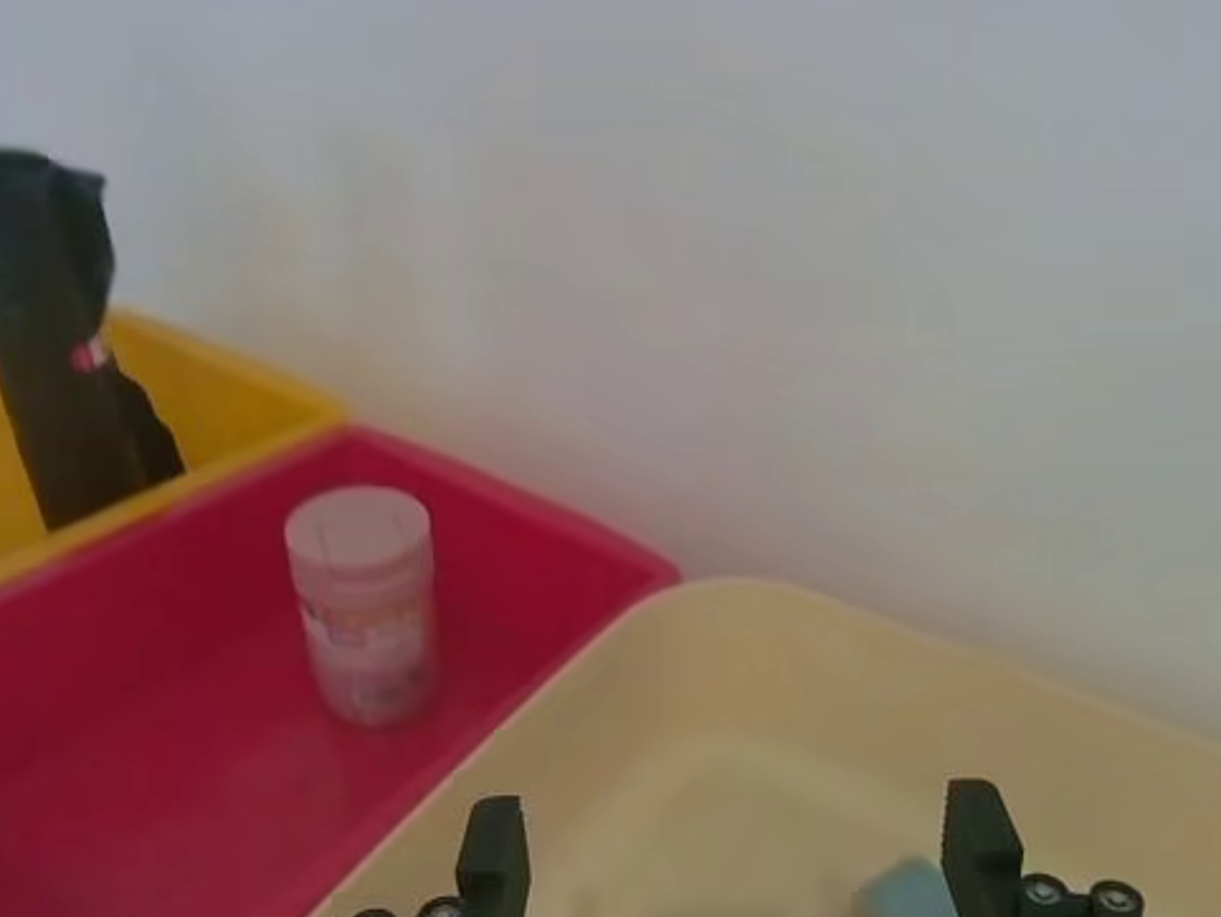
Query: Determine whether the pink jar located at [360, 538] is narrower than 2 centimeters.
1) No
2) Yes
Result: 1)
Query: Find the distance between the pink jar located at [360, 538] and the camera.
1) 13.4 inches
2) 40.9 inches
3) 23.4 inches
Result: 1)
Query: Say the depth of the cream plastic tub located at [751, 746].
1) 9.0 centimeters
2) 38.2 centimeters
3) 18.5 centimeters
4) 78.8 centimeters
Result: 2)
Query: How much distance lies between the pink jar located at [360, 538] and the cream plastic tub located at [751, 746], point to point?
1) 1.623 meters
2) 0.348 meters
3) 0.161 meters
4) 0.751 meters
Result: 3)
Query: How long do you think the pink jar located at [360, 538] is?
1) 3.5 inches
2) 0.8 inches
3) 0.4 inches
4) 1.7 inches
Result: 1)
